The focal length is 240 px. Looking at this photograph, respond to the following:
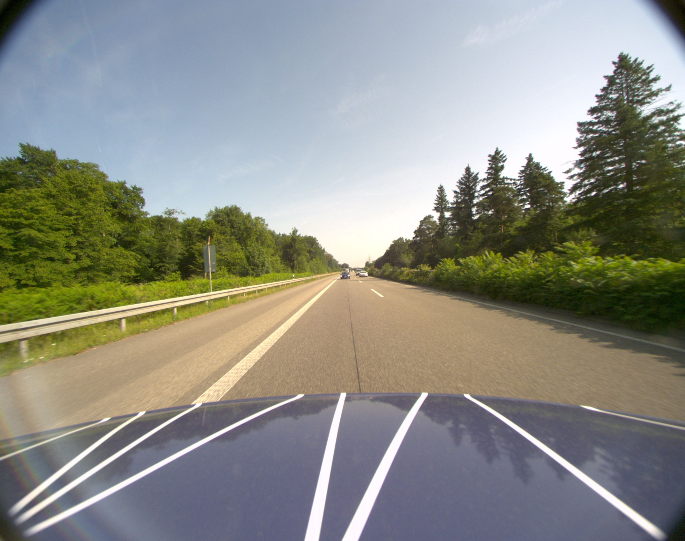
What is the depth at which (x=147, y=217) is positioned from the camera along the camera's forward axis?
2074 inches

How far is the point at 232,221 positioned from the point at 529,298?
6665 centimetres

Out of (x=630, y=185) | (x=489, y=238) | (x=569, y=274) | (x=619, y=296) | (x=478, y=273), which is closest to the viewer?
(x=619, y=296)

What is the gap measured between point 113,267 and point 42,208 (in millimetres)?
20808

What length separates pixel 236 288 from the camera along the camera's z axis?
619 inches

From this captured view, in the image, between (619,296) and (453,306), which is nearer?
(619,296)

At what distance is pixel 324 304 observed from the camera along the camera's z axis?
39.9 ft

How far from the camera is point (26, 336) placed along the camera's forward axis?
453 centimetres

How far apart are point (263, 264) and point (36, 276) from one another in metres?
17.2

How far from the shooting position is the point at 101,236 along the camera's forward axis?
40.1m

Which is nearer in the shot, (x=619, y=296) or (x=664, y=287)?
(x=664, y=287)

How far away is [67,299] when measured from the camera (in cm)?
654

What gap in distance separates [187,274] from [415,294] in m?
58.5

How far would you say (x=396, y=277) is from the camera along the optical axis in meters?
32.1

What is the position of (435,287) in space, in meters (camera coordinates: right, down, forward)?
(6.78, 1.08, 17.79)

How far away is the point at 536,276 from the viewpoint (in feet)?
28.8

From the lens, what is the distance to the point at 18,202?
19110 millimetres

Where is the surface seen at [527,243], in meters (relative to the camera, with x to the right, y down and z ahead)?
(32.94, -5.23, 43.22)

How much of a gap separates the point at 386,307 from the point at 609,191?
39.5m

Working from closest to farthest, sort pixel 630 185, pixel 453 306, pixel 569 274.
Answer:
pixel 569 274 → pixel 453 306 → pixel 630 185

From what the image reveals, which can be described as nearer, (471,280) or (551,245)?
(471,280)

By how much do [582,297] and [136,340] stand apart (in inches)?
489

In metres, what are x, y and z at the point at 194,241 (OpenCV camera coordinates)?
(-35.35, -7.54, 57.05)
